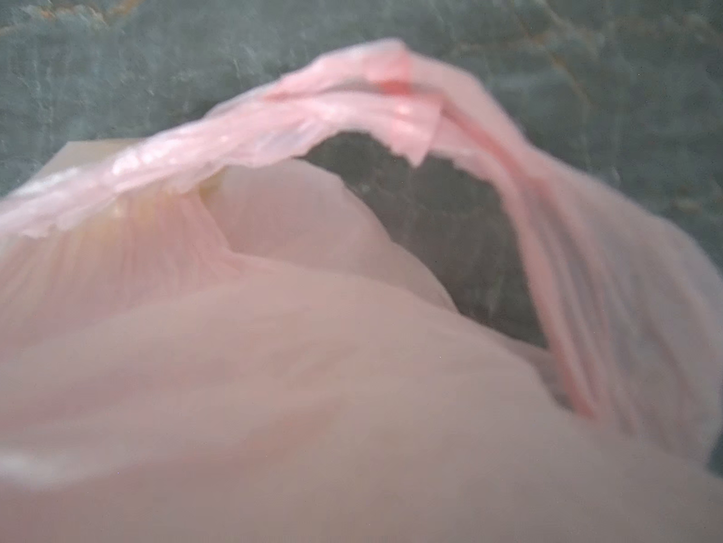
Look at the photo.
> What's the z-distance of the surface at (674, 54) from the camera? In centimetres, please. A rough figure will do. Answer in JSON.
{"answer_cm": 11}
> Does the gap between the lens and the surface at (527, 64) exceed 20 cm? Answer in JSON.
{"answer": false}
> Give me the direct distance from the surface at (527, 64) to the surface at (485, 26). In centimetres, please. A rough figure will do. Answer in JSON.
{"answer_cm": 2}
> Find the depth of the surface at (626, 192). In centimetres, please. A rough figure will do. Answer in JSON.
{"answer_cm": 11}
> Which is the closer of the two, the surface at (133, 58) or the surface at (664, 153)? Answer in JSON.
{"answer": "surface at (664, 153)"}
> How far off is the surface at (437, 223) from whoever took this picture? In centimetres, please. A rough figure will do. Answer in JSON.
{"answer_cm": 11}
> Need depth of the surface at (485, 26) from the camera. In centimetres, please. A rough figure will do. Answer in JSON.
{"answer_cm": 11}
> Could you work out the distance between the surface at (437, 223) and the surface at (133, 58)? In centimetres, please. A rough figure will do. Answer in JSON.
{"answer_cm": 16}
